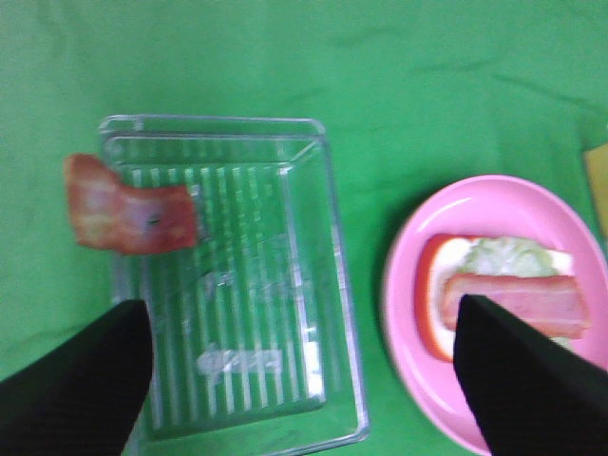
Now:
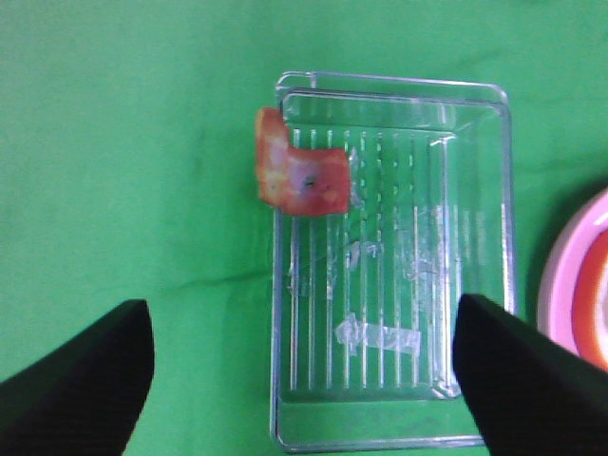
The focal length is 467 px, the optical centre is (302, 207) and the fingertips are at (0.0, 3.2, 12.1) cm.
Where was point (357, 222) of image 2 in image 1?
[207, 255]
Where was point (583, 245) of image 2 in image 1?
[413, 251]
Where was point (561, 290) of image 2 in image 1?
[397, 294]
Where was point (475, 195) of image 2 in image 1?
[316, 217]
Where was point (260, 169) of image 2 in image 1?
[74, 214]
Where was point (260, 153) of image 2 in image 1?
[73, 199]
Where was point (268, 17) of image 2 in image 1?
[92, 64]
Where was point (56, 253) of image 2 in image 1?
out of view
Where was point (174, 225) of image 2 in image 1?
[9, 279]
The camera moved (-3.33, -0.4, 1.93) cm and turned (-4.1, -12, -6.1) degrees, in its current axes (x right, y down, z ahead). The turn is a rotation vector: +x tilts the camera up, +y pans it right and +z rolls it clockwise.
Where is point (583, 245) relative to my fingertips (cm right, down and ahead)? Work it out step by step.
In image 1: (413, 251)
Lens distortion: small
Corrected for the turn = (413, 251) rotated by (4.1, 12, 6.1) degrees = (518, 237)
Disparity in x = 518 - 583 = -65 px
Pixels from centre = 518 - 302 = 216 px
Depth = (focal length · move right - pixels from centre · move ahead) / disparity = (467 · (-3.33) - 216 · 1.93) / (-65) = (-1555.11 - 416.88) / (-65) = -1971.99 / (-65) = 30.3 cm
Right of the camera ≈ 18.0 cm
Down from the camera ≈ 2.5 cm
Offset = (right, down, depth) - fingertips = (18.0, 2.5, 30.3) - (0.0, 3.2, 12.1) = (18.0, -0.7, 18.2) cm
Would the fingertips close on that exact spot? no
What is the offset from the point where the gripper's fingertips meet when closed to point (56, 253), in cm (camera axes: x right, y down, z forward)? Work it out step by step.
In image 1: out of view, so can't triangulate
Depth ≈ 27.1 cm
Right of the camera ≈ -14.1 cm
Down from the camera ≈ 2.6 cm
Offset = (right, down, depth) - fingertips = (-14.1, 2.6, 27.1) - (0.0, 3.2, 12.1) = (-14.1, -0.6, 15.0) cm
Would the fingertips close on that exact spot? no
